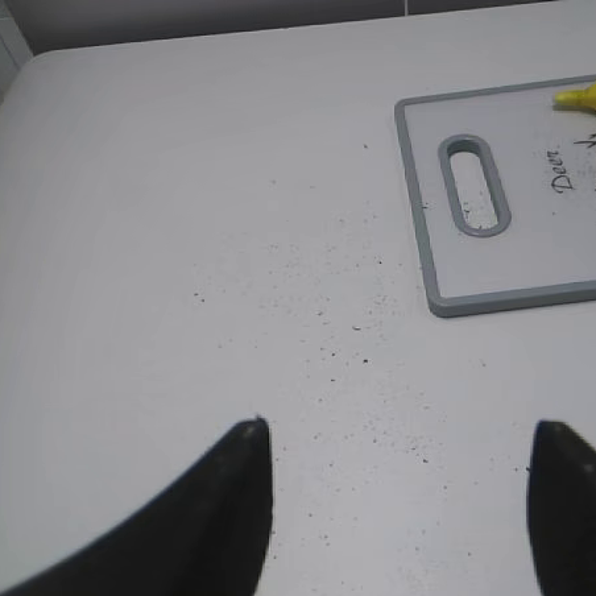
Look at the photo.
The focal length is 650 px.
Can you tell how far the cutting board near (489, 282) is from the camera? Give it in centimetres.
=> Close to 42.0cm.
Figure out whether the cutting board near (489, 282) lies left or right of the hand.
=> It's right for the cutting board near (489, 282).
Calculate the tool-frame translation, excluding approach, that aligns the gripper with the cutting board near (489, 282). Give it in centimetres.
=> Go 6.2cm to the right and 6.6cm down.
